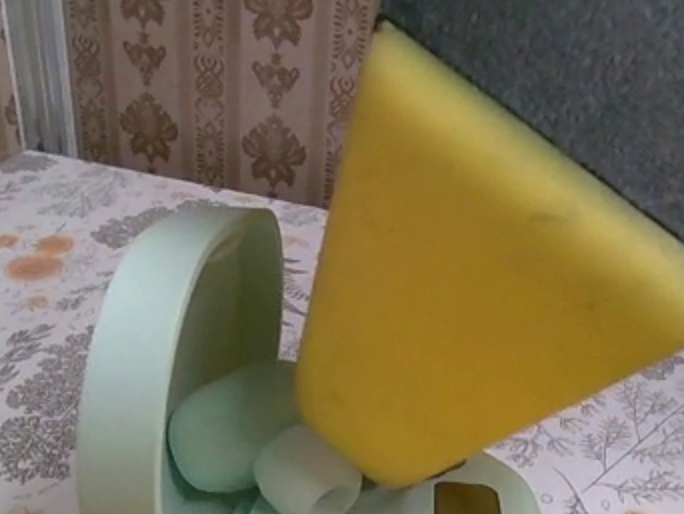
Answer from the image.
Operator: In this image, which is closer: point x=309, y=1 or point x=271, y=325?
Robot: point x=271, y=325
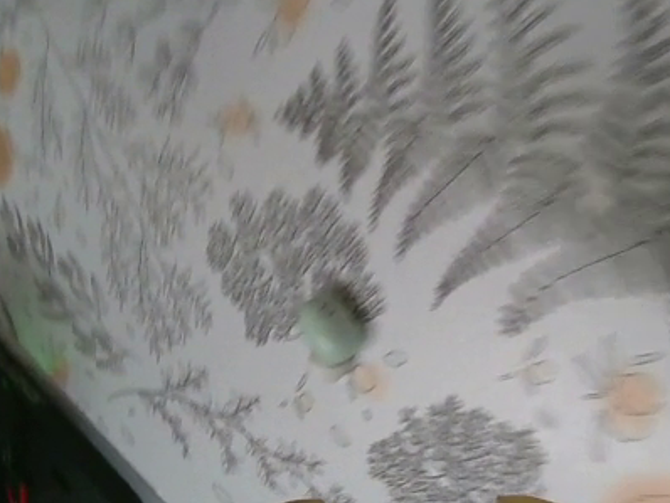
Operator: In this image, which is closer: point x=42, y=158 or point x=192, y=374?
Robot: point x=192, y=374
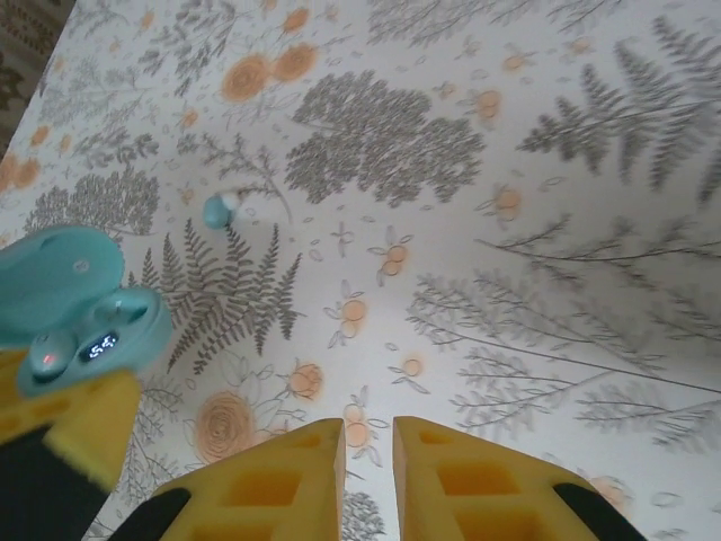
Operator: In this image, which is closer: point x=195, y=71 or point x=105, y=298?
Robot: point x=105, y=298
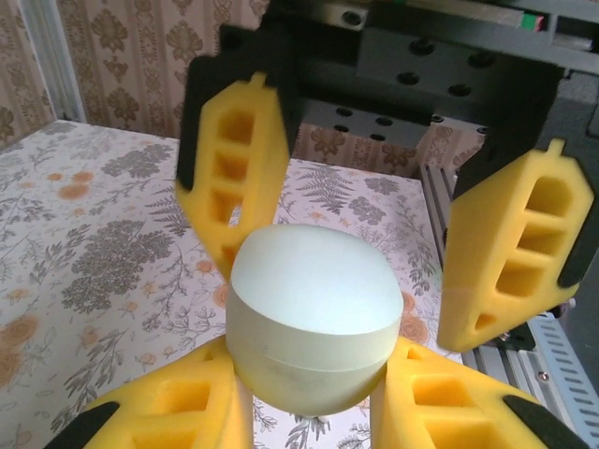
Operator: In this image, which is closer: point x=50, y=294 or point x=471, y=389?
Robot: point x=471, y=389
